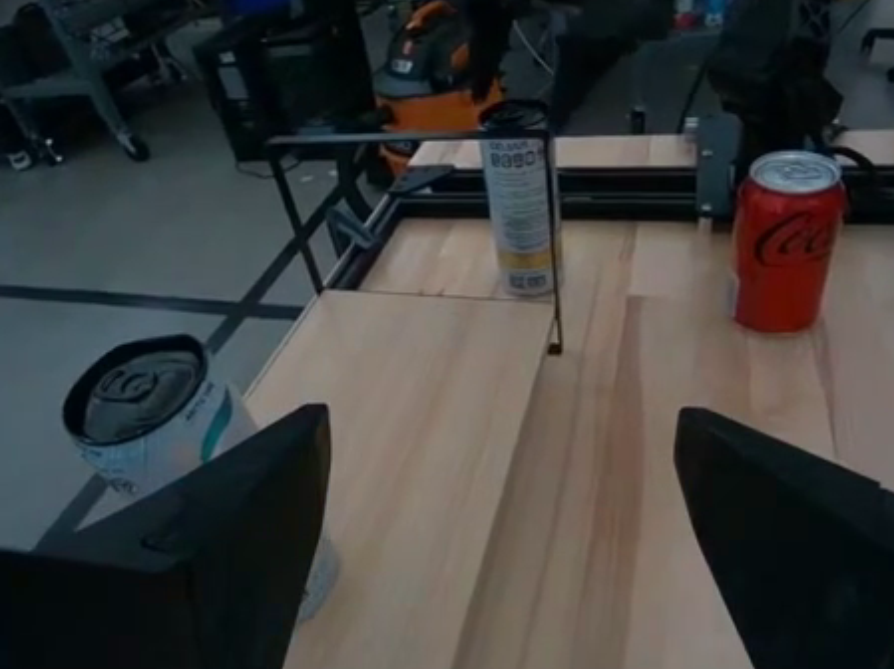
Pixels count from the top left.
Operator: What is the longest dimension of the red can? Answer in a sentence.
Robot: The longest side of the red can is approximately 5.1 in.
